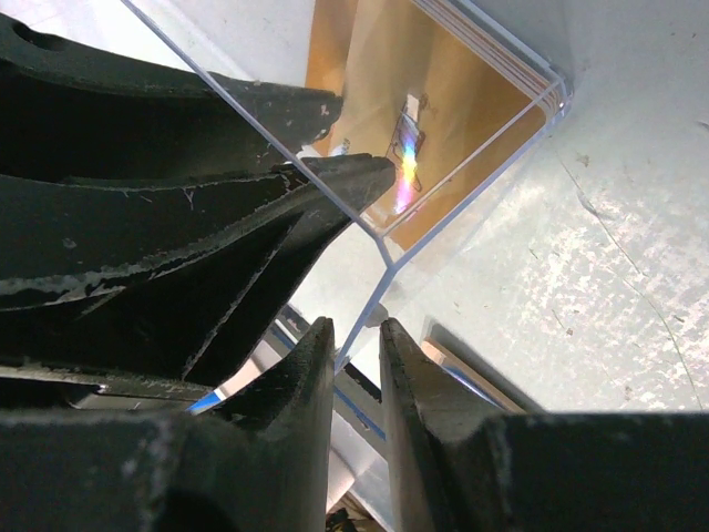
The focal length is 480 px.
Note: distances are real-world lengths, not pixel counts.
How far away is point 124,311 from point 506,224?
0.108 meters

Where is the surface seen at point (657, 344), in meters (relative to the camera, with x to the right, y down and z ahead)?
(0.084, 0.022, 0.130)

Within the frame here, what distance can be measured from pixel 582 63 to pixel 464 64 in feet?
0.084

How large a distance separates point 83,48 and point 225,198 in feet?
0.156

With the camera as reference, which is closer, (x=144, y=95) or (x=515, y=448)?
(x=515, y=448)

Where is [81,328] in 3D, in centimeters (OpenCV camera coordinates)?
(-4.8, 1.1, 8.3)

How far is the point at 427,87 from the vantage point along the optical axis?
12.0 centimetres

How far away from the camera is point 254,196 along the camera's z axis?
10.0cm

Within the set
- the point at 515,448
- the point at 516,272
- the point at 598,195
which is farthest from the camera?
the point at 516,272

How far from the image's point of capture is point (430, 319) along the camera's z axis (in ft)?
0.724

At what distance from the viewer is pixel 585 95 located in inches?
4.06

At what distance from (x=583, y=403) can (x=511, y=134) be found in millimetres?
112

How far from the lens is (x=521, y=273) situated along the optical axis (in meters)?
0.155

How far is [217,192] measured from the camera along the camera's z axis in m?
0.095

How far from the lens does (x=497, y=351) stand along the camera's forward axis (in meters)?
0.195

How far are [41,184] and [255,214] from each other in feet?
0.125

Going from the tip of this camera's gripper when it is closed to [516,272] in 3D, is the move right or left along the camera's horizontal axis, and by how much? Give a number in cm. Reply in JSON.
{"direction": "right", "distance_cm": 5.2}

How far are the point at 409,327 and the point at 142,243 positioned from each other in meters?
0.180

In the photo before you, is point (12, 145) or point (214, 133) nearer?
point (12, 145)

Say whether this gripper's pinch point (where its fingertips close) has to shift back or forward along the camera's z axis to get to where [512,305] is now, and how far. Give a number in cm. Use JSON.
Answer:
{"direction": "forward", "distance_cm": 1.9}

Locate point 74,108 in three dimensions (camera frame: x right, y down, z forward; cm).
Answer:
(-5.7, -3.2, 9.6)

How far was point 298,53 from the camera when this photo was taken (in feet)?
0.550

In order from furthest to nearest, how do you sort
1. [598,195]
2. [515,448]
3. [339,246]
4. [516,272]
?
[339,246], [516,272], [598,195], [515,448]

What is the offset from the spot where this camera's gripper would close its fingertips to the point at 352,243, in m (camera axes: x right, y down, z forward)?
(-0.002, -0.029, 0.081)

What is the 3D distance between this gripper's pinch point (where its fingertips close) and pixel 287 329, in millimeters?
268

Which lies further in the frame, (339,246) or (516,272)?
(339,246)

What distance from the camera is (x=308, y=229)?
126 millimetres
